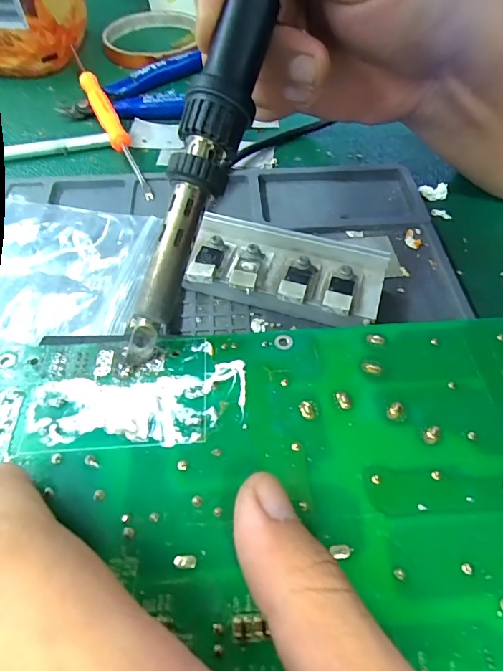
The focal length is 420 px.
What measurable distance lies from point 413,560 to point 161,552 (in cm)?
6.1

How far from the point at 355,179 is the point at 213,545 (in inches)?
8.23

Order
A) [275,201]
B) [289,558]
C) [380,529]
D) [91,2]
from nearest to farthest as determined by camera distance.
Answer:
[289,558], [380,529], [275,201], [91,2]

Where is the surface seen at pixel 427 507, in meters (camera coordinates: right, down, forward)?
(0.045, 0.044, 0.109)

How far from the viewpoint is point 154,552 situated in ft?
0.342

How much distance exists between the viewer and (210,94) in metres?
0.127

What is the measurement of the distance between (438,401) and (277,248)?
96mm

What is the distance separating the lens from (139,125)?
276mm

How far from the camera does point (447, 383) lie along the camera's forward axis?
13.1 centimetres

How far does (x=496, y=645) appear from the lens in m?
0.092

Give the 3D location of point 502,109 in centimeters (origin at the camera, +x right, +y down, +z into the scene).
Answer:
(11.2, -10.1, 18.8)

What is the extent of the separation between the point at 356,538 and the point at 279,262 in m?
0.114

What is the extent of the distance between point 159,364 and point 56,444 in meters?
0.038

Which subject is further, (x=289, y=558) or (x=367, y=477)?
(x=367, y=477)

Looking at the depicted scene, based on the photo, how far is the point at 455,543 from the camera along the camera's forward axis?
0.104 meters

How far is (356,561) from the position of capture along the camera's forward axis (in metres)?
0.102

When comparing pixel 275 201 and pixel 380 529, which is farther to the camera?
pixel 275 201

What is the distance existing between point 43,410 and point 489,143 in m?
0.225

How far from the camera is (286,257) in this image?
0.603 ft

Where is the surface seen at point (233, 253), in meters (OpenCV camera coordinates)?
(-0.008, -0.036, 0.186)

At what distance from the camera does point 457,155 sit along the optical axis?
0.704ft

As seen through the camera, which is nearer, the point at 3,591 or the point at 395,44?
the point at 3,591

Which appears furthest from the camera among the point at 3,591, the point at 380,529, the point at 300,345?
the point at 300,345
